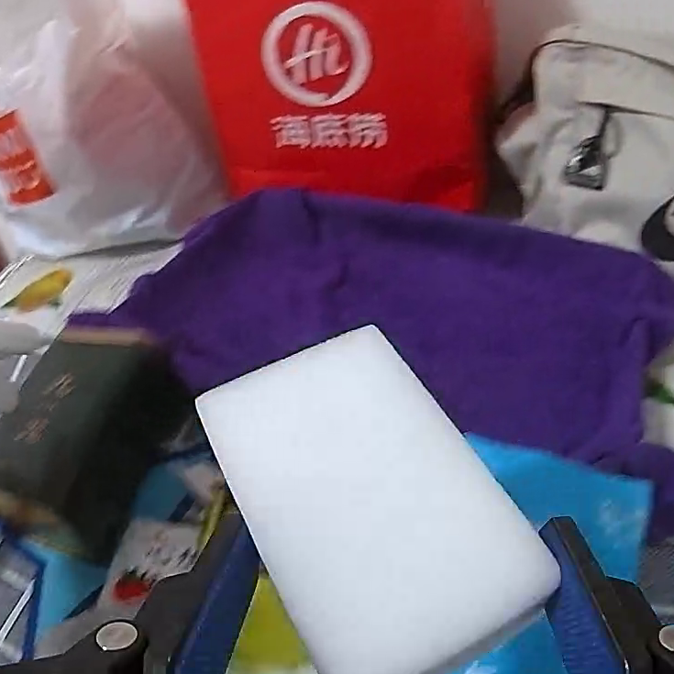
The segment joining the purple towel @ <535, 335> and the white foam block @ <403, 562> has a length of 10.9 in.
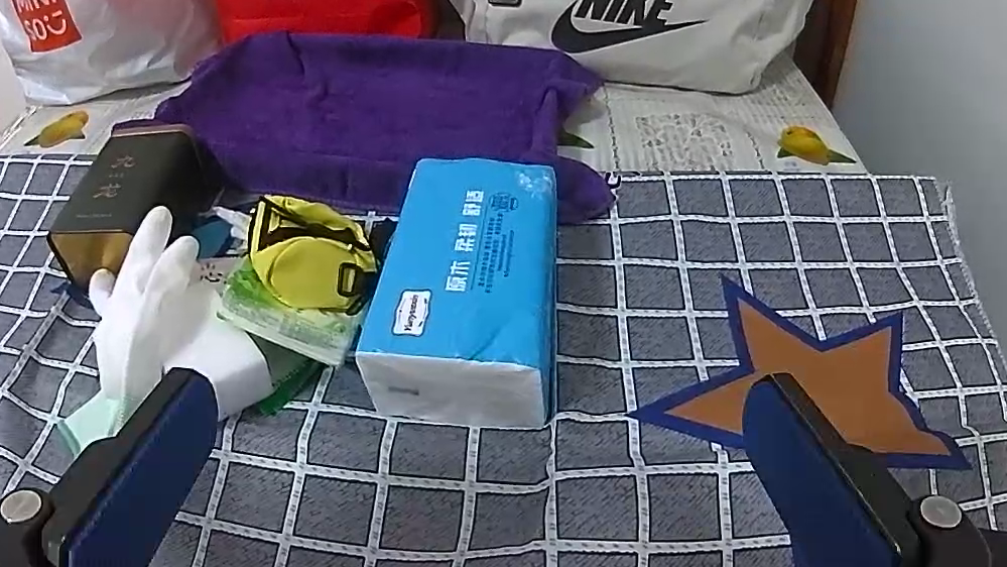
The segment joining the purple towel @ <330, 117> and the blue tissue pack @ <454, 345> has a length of 12.4 in.
